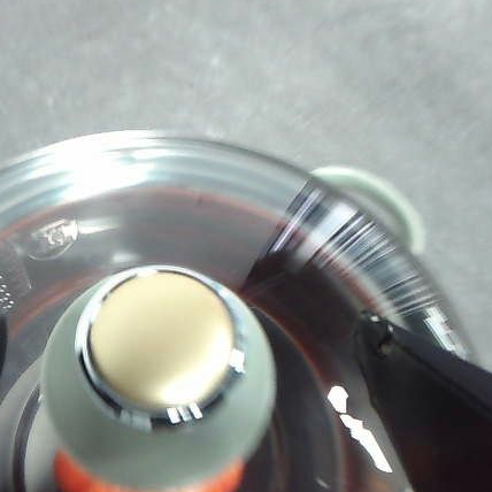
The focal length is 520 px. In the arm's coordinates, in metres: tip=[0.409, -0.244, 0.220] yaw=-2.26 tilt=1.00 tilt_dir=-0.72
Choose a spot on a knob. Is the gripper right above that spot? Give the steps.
Knob: at (153, 481)
Where the gripper would land: (181, 349)
Gap right in the image ≈ -0.007 m
Gap up in the image ≈ -0.028 m
Image right, in the arm's axes = (cos(yaw), sin(yaw)) = (cos(-2.26), sin(-2.26)) = (-0.636, -0.772)
Image up, in the arm's axes = (-sin(yaw), cos(yaw)) = (0.772, -0.636)
Move = gap right × image right + gap up × image up = -0.007 × (-0.636, -0.772) + (-0.028) × (0.772, -0.636) = (-0.017, 0.023) m
Target = tip + move = (0.409, -0.244) + (-0.017, 0.023) = (0.392, -0.221) m
Distance to move = √((-0.017)² + 0.023²) = 0.029 m
Lined up (within 0.02 m)? 0.029 ≥ 0.02, so no
